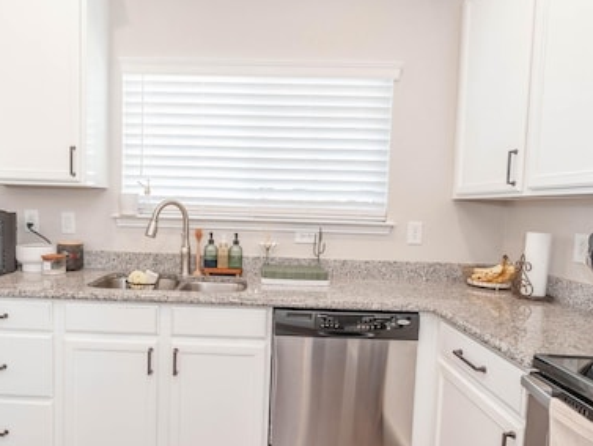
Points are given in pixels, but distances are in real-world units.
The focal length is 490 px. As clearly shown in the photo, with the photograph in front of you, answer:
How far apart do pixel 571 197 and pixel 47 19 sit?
2480 mm

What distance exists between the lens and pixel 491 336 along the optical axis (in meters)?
1.62

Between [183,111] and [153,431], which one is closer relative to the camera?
[153,431]

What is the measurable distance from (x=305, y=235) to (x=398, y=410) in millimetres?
1019

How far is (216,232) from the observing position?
8.80ft

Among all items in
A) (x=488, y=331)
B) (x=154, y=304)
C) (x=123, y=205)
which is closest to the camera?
(x=488, y=331)

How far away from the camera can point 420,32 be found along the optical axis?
273 cm

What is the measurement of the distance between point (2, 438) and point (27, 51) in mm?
1813

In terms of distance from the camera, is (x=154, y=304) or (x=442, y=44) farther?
(x=442, y=44)

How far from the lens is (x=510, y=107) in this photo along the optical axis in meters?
2.18

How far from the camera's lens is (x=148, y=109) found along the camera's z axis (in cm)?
265

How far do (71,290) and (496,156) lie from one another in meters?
1.96

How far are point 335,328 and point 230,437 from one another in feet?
2.21

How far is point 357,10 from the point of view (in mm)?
2700

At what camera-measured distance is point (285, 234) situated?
2714mm

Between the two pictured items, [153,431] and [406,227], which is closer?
[153,431]

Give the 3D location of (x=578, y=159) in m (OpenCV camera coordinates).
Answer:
(0.93, -0.21, 1.74)

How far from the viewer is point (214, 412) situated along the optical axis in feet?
6.82

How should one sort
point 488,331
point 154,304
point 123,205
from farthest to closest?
point 123,205, point 154,304, point 488,331

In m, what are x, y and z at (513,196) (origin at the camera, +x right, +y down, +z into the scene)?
(0.90, -0.11, 2.16)

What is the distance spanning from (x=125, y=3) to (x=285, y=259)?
1.64m

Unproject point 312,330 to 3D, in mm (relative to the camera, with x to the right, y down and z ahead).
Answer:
(60, 456, 2071)

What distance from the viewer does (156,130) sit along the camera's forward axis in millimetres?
2654
